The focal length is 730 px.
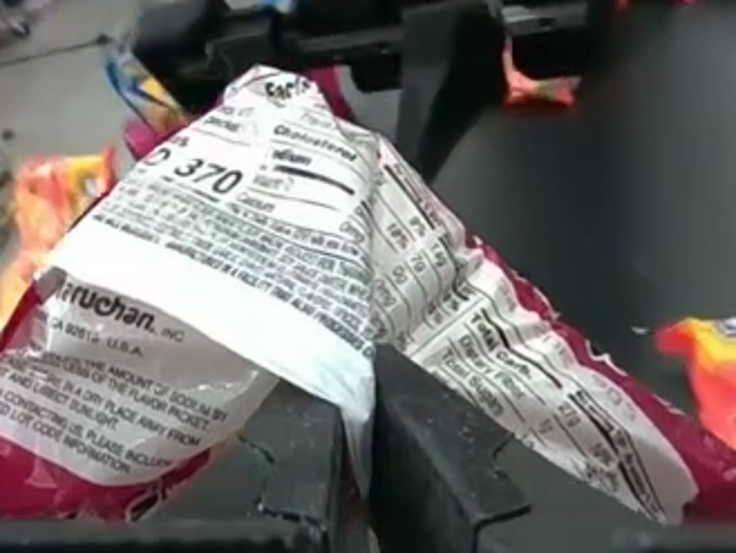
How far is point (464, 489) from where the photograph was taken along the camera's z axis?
6.6cm

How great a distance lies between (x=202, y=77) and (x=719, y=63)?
1.254 ft

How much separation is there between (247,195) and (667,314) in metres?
0.33

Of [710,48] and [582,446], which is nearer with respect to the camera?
[582,446]

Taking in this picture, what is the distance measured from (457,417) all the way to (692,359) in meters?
0.29

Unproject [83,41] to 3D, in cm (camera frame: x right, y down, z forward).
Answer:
(-172.2, -142.4, 417.3)

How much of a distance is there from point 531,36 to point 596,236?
0.20m

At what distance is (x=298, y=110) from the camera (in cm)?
12.8

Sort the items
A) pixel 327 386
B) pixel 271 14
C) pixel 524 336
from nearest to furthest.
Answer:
1. pixel 327 386
2. pixel 524 336
3. pixel 271 14

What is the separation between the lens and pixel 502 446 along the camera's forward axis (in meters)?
0.07

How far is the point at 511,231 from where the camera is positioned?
0.47 meters

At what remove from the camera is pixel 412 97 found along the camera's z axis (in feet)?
0.81

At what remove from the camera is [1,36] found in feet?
15.73

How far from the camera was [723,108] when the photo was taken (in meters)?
0.48

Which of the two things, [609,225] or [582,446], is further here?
[609,225]

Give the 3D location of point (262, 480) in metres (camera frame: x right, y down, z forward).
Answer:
(-0.010, 0.018, 0.065)

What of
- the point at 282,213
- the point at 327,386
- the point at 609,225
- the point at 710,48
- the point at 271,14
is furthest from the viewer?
the point at 710,48

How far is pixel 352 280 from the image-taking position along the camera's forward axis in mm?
103

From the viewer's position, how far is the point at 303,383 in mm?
89

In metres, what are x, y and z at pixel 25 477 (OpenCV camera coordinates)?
(-0.049, 0.029, 0.100)

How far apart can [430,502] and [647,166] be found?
44.3cm

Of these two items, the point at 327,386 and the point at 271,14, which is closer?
the point at 327,386
